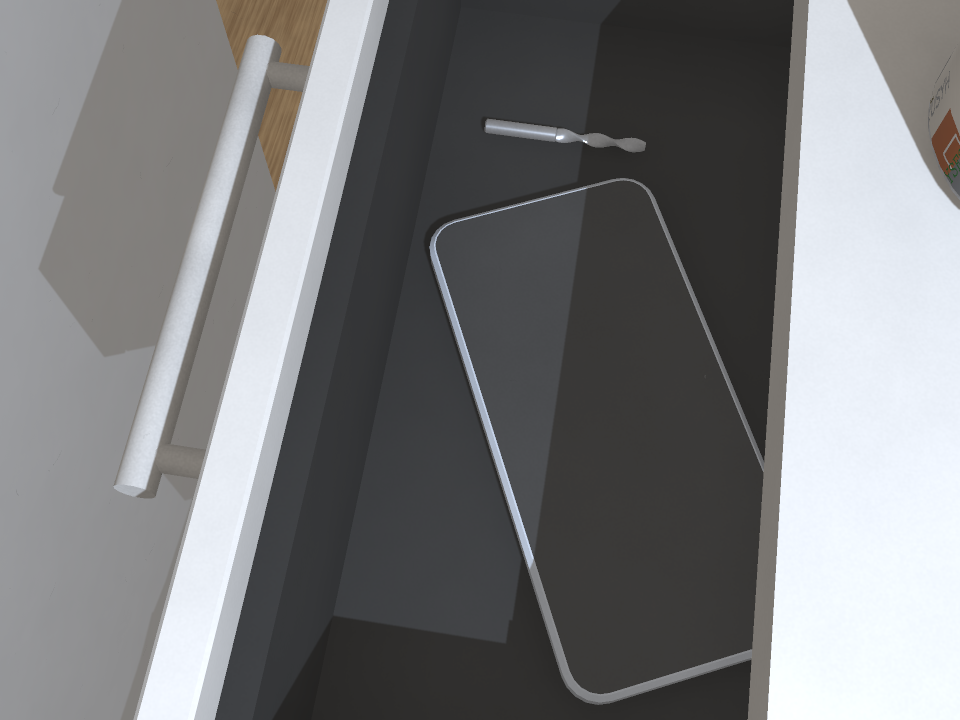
**Question:** Which is closer to the camera if you compare the point at 804,540 and the phone at 609,434?
1. the phone at 609,434
2. the point at 804,540
**Answer:** 2. the point at 804,540

**Question:** The point at 483,673 vs the point at 827,596: is the first one farther from the camera?
1. No
2. Yes
**Answer:** 2. Yes

**Question:** Work out how far the point at 250,20 is from the camera's viewpoint.
1. 3.746 meters
2. 1.222 meters
3. 2.139 meters
4. 0.698 meters
**Answer:** 3. 2.139 meters

**Question:** I'd like the distance from the camera to the point at 828,511.
1. 0.227 meters
2. 0.108 meters
**Answer:** 1. 0.227 meters

**Question:** Distance of the point at 483,673 relative to the phone at 609,434?
1. 0.459 meters
2. 0.079 meters
3. 0.255 meters
4. 0.142 meters
**Answer:** 2. 0.079 meters

**Question:** How far away does the point at 422,108 sit from the point where this was shot?
1. 0.239 meters
2. 0.365 meters
**Answer:** 2. 0.365 meters

**Question:** Distance of the point at 909,271 from the lens?
1. 0.489 meters
2. 0.248 meters
3. 0.348 meters
**Answer:** 2. 0.248 meters

